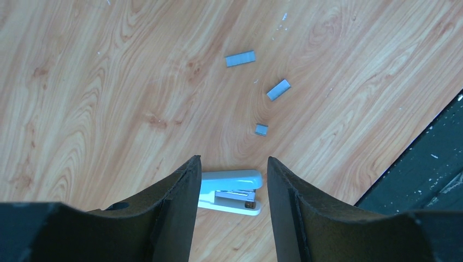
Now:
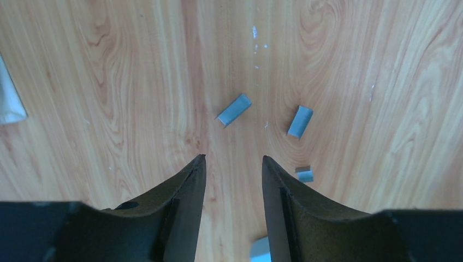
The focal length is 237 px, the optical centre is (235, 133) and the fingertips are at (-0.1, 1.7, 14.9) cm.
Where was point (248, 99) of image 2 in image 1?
[254, 56]
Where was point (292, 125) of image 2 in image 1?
[272, 90]
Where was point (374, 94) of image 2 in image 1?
[329, 94]
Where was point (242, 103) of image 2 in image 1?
[249, 57]
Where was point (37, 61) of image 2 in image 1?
out of view
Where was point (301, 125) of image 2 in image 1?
[278, 93]
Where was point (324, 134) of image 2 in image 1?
[289, 106]
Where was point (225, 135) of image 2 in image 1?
[222, 74]
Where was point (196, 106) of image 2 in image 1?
[215, 41]
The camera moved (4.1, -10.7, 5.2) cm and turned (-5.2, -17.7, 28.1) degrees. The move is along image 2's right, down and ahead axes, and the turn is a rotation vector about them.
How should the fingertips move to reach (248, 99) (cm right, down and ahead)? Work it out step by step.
Match in image 1: (254, 56)
Lens distortion: small
Without the rotation = (254, 56) rotated by (5.2, 17.7, -28.1) degrees = (282, 9)
Shift in y = 9 - 99 = -90 px
Pixels from centre = 9 - 133 = -124 px
Depth = (focal length × move down - pixels from centre × move ahead) / shift = (237 × (-10.7) - (-124) × 5.2) / (-90) = (-2535.9 - (-644.8)) / (-90) = -1891.1 / (-90) = 21.0 cm
Right of the camera = (x - centre x) × depth / focal length = (248 - 235) × 21.0 / 237 = 1.2 cm
Down from the camera = (y - centre y) × depth / focal length = (99 - 133) × 21.0 / 237 = -3.0 cm
Offset = (right, down, depth) - fingertips = (1.2, -3.0, 21.0) - (-0.1, 1.7, 14.9) = (1.3, -4.7, 6.1) cm
Between the fingers? no
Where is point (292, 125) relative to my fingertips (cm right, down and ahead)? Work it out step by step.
Match in image 1: (272, 90)
Lens distortion: small
Without the rotation = (272, 90) rotated by (5.2, 17.7, -28.1) degrees = (318, 30)
Shift in y = 30 - 125 = -95 px
Pixels from centre = 30 - 133 = -103 px
Depth = (focal length × move down - pixels from centre × move ahead) / shift = (237 × (-10.7) - (-103) × 5.2) / (-95) = (-2535.9 - (-535.6)) / (-95) = -2000.3 / (-95) = 21.1 cm
Right of the camera = (x - centre x) × depth / focal length = (292 - 235) × 21.1 / 237 = 5.1 cm
Down from the camera = (y - centre y) × depth / focal length = (125 - 133) × 21.1 / 237 = -0.7 cm
Offset = (right, down, depth) - fingertips = (5.1, -0.7, 21.1) - (-0.1, 1.7, 14.9) = (5.2, -2.4, 6.2) cm
Between the fingers? no
